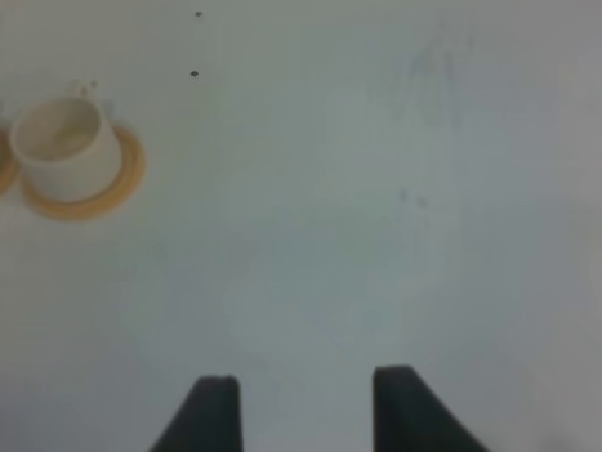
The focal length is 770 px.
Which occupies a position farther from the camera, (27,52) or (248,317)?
(27,52)

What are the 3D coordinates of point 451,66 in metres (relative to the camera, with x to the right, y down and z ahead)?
(0.092, -0.098, 0.479)

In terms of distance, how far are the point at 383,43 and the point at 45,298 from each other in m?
0.259

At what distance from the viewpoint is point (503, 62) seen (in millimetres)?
477

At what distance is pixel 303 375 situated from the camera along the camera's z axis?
0.367m

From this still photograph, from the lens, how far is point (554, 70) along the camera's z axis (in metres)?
0.469

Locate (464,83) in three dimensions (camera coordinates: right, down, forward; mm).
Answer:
(98, -86, 469)

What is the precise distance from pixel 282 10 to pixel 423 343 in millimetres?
263

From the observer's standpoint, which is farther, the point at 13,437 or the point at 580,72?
the point at 580,72

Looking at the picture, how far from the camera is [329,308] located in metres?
0.387

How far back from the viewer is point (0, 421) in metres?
0.366

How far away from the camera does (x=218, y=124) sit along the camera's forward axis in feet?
1.537

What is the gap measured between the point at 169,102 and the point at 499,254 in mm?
221

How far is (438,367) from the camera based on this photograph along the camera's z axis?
36.3 cm

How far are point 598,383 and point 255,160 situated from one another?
0.699ft

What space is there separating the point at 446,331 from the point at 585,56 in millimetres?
208

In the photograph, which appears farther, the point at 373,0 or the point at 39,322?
the point at 373,0

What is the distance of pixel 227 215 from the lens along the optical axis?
0.426 metres

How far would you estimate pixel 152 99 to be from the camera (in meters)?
0.486

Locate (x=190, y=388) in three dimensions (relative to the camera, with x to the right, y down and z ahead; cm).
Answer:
(-5.2, 7.7, 36.7)

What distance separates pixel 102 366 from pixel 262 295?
8.6 cm
